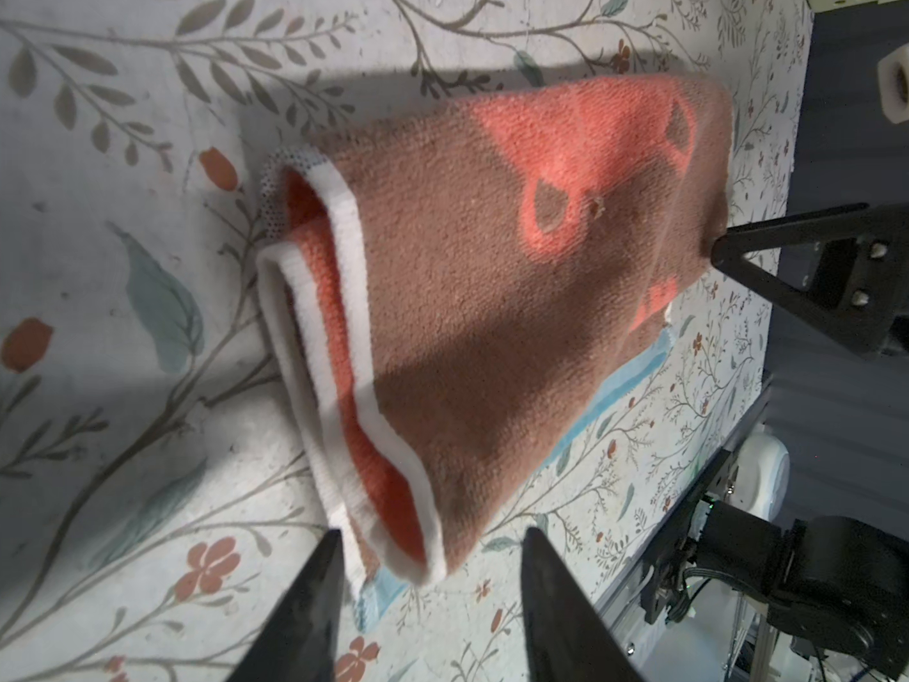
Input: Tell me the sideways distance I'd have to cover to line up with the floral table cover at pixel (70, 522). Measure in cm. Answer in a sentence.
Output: The left/right displacement of the floral table cover at pixel (70, 522) relative to the tool tip is 7.5 cm to the left.
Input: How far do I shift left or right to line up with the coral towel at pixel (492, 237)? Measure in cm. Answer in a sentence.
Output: I need to move sideways to line up with the coral towel at pixel (492, 237), and the move is 2.0 cm to the right.
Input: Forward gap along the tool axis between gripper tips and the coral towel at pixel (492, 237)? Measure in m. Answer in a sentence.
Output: The forward offset of the coral towel at pixel (492, 237) from the gripper's fingertips along the approach axis is 0.066 m.
